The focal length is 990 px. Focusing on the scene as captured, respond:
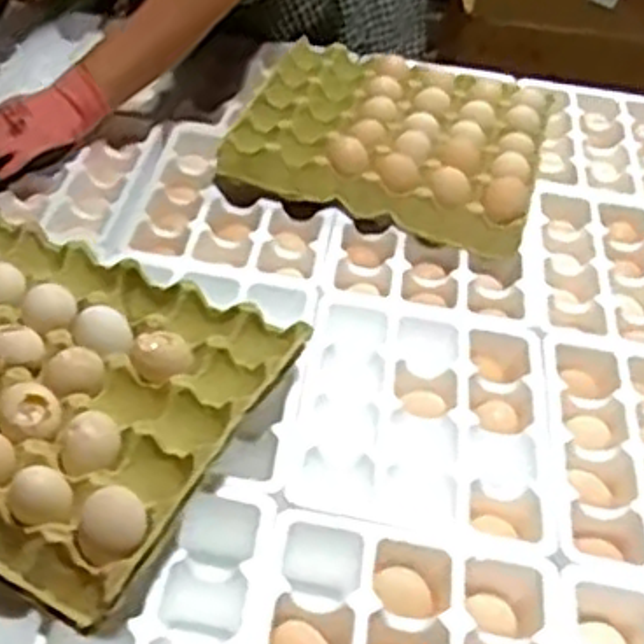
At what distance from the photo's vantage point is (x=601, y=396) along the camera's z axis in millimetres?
824

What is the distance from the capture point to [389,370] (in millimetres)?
799

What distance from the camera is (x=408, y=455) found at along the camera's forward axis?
28.67 inches

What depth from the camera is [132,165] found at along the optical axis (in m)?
0.975

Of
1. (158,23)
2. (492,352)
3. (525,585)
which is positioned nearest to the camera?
(525,585)

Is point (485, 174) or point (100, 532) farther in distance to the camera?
point (485, 174)

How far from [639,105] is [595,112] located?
2.40 inches

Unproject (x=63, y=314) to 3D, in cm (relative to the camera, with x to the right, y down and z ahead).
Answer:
(-18.8, -0.6, 70.7)

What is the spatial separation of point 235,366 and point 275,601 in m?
0.170

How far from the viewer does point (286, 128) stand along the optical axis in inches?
38.81

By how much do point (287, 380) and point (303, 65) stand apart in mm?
463

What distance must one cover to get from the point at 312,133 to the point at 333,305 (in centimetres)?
22.2

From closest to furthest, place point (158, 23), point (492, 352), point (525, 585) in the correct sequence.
point (525, 585) < point (492, 352) < point (158, 23)

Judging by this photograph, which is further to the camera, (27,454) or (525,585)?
(525,585)

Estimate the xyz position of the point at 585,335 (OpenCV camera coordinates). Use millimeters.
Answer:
(223, 12, 876)

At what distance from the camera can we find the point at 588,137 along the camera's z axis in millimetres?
1160

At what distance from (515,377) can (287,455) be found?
0.229 m

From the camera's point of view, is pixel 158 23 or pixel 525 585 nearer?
pixel 525 585

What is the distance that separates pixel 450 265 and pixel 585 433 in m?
0.214

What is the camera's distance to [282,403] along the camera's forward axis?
0.753 metres

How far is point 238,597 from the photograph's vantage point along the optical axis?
2.062ft

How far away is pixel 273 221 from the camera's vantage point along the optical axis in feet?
3.126

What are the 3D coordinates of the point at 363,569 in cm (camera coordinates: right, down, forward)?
(2.6, 16.0, 63.9)
